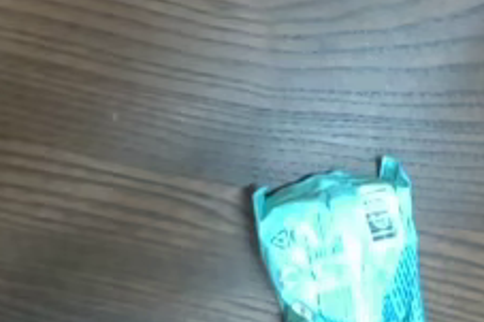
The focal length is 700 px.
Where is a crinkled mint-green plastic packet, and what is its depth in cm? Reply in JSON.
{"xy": [331, 220], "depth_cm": 32.0}
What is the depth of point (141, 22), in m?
0.336
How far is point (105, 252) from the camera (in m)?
0.335
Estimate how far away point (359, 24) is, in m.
0.346
